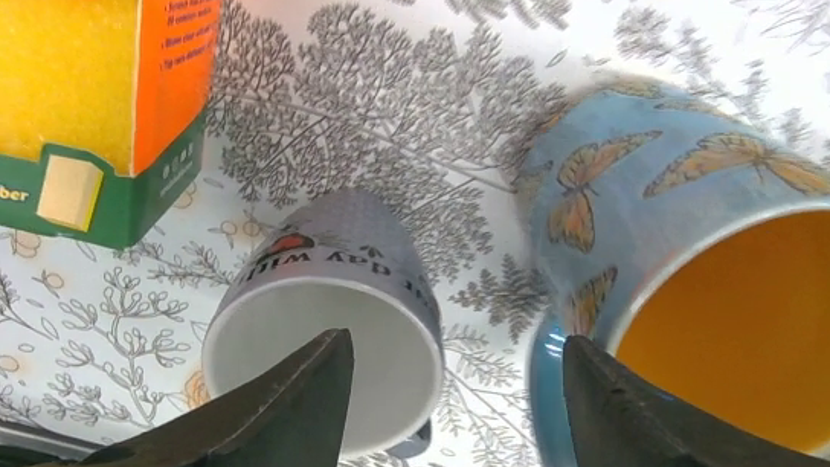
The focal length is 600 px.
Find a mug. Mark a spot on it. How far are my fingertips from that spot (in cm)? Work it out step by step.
Where the fingertips would meet: pixel (455, 345), depth ≈ 14.9 cm
Mug: pixel (339, 267), depth ≈ 16.1 cm
Ahead = object depth − fingertip depth = 16.1 − 14.9 = 1.2 cm
Right of the fingertips ≈ -3.1 cm
Down from the fingertips ≈ -1.9 cm
Straight-line distance = √(ahead² + right² + down²) = √(1.2² + (-3.1)² + (-1.9)²) = 3.8 cm
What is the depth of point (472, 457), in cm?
31.8
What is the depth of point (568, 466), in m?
0.17
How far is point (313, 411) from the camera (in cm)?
11.2
